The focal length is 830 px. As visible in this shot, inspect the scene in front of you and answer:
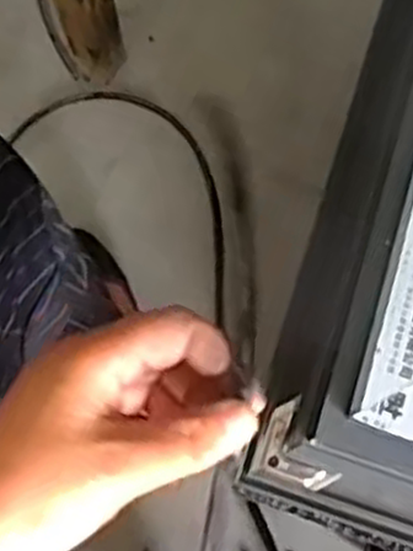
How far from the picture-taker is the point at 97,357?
1.050 ft

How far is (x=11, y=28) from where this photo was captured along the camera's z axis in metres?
1.025

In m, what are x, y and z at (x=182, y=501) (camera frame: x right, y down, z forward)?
(-0.023, 0.223, 0.901)

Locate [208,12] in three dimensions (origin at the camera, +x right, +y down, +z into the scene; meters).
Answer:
(0.001, -0.339, 1.036)

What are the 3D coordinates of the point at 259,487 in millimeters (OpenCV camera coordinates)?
(23, 87, 371)

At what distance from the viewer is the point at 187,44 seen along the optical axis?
40.50 inches

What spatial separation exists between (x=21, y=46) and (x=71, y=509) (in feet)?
2.726

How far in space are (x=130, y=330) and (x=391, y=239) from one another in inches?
4.18

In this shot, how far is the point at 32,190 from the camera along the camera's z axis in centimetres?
53.9

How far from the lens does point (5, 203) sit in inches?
20.32

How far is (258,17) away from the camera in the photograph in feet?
3.394

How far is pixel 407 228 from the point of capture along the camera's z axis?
1.044ft

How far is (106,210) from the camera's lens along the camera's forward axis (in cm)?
95.2

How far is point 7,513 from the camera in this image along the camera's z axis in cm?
29.1
